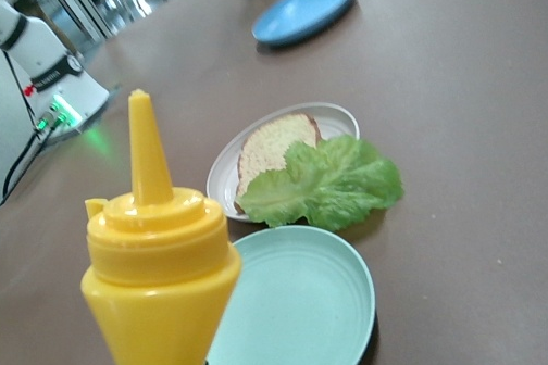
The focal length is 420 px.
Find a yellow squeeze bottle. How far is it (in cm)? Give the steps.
Location: (160, 278)
Opposite edges: (93, 312), (240, 261)
Size in pixels = √((240 - 93)² + (312 - 261)²) = 156 px
True size ≈ 4.4 cm
Depth = focal length × true size / size in pixels = 420 × 4.4 / 156 = 11.8 cm
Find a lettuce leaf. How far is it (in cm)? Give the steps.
Location: (332, 181)
Opposite edges: (239, 197), (399, 174)
Size in pixels = √((399 - 239)² + (197 - 174)²) = 162 px
True size ≈ 16.5 cm
Depth = focal length × true size / size in pixels = 420 × 16.5 / 162 = 42.8 cm
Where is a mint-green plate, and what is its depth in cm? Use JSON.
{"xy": [298, 322], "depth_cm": 37.8}
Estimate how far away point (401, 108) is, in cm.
50.2
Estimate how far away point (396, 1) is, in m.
0.671
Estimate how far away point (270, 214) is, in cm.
44.5
